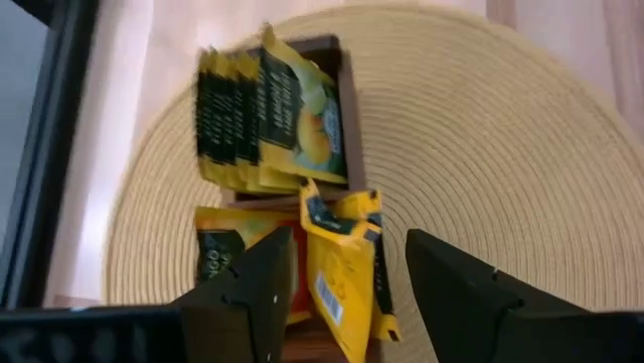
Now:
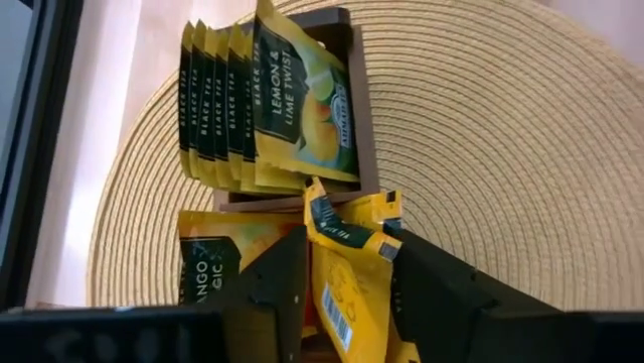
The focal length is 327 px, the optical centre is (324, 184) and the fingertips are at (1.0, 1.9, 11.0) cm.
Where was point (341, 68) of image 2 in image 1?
[332, 84]
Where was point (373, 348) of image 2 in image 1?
[360, 320]
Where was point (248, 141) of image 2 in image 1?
[253, 149]
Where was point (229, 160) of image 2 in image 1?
[237, 165]
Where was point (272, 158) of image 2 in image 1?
[273, 163]
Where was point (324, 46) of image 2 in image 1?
[318, 67]
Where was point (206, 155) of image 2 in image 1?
[218, 160]
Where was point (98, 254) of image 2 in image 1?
[112, 249]
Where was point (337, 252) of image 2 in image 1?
[330, 240]
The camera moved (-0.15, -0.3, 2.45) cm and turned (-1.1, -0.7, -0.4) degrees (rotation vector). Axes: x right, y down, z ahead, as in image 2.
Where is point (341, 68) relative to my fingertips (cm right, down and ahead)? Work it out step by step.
Match in image 1: (332, 84)
Lens distortion: small
With the camera's turn undone = (332, 84) rotated by (1.1, 0.7, 0.4) degrees = (337, 77)
Shift in y = 77 - 68 = 9 px, too small to triangulate
Depth by eye ≈ 15.8 cm
Right of the camera = (x - centre x) · depth / focal length = (341 - 324) · 15.8 / 327 = 0.8 cm
Down from the camera = (y - centre y) · depth / focal length = (68 - 184) · 15.8 / 327 = -5.6 cm
From the fingertips = (right, down, depth) - fingertips = (0.8, -5.6, 15.8) - (1.0, 1.9, 11.0) = (-0.2, -7.5, 4.8) cm
Between the fingers? no
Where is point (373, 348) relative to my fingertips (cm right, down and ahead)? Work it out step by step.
Match in image 1: (360, 320)
Lens distortion: small
With the camera's turn undone = (360, 320) rotated by (1.1, 0.7, 0.4) degrees = (363, 313)
Shift in y = 313 - 348 = -35 px
Pixels from centre = 313 - 184 = 129 px
Depth = (focal length · move down - pixels from centre · move ahead) / shift = (327 · (-0.3) - 129 · 2.45) / (-35) = (-98.1 - 316.05) / (-35) = -414.15 / (-35) = 11.8 cm
Right of the camera = (x - centre x) · depth / focal length = (373 - 324) · 11.8 / 327 = 1.8 cm
Down from the camera = (y - centre y) · depth / focal length = (348 - 184) · 11.8 / 327 = 5.9 cm
From the fingertips = (right, down, depth) - fingertips = (1.8, 5.9, 11.8) - (1.0, 1.9, 11.0) = (0.8, 4.0, 0.8) cm
Between the fingers? no
